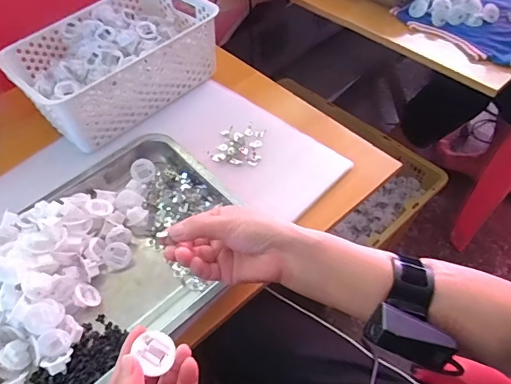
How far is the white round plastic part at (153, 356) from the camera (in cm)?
34.2
